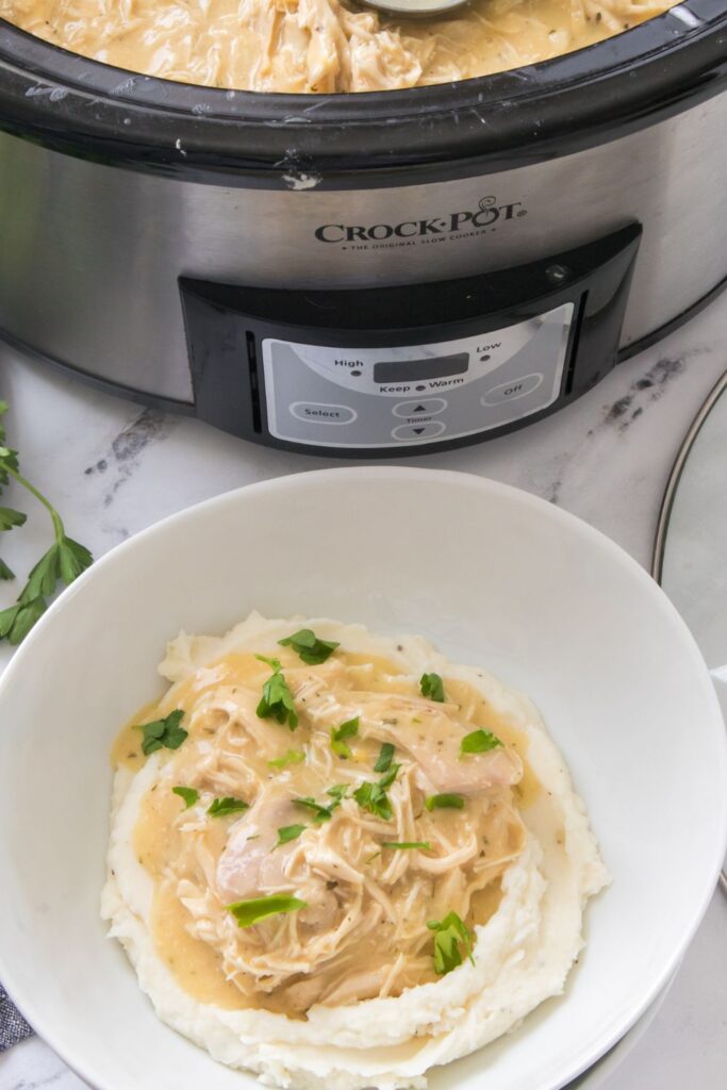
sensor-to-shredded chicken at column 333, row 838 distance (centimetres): 74.9
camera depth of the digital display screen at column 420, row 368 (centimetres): 79.3
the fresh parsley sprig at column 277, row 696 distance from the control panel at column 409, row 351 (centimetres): 14.6
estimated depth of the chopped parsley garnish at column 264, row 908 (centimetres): 73.5
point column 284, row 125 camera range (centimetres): 70.0
